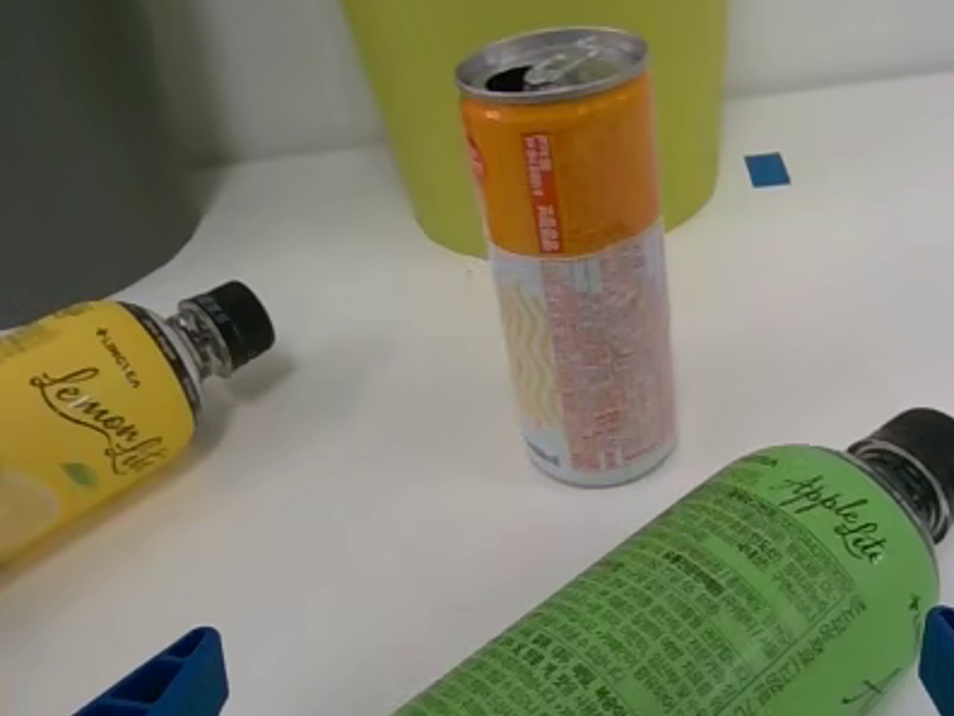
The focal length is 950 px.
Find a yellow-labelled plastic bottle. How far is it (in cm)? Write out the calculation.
Pixel: (83, 418)
Edge pixels: (56, 313), (156, 472)
Size in pixels = sqrt((156 - 56)^2 + (472 - 313)^2) = 188 px
True size ≈ 6.2 cm
Distance from the camera = focal length * true size / size in pixels = 950 * 6.2 / 188 = 31.3 cm
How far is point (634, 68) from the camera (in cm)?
23.8
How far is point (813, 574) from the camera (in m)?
0.194
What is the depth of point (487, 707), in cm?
17.4
